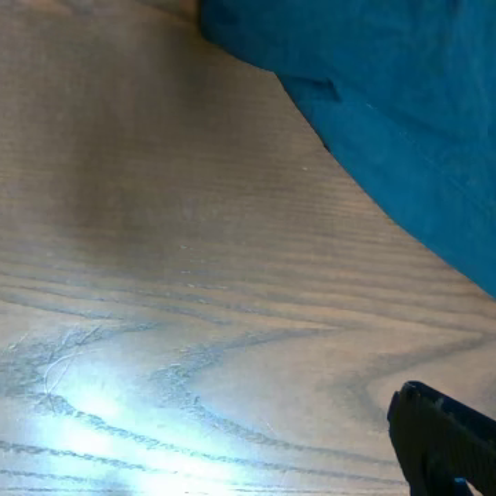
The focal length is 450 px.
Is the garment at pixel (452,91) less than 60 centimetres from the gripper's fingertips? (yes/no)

Yes.

